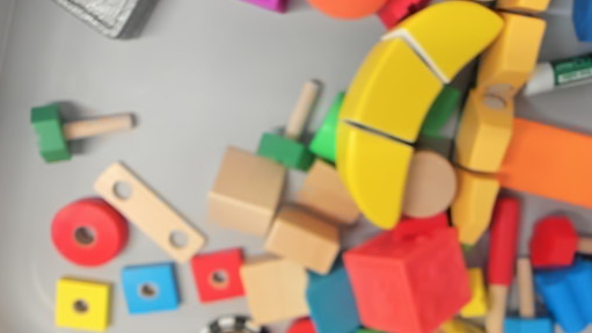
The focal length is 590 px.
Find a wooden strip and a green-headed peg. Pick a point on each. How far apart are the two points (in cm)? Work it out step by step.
Wooden strip: at (151, 211), depth: about 41.3 cm
Green-headed peg: at (70, 127), depth: about 38.0 cm
Gap across the image: about 6.8 cm
Depth gap = 41.3 - 38.0 = 3.3 cm
Total distance = sqrt(gap across the image^2 + depth gap^2) = sqrt(6.8^2 + 3.3^2) = 7.6 cm
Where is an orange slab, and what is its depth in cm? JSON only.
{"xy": [569, 163], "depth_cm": 39.2}
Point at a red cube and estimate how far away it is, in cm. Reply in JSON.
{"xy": [408, 279], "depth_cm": 35.5}
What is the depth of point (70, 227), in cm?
40.2
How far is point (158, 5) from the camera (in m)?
0.379
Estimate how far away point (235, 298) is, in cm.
43.6
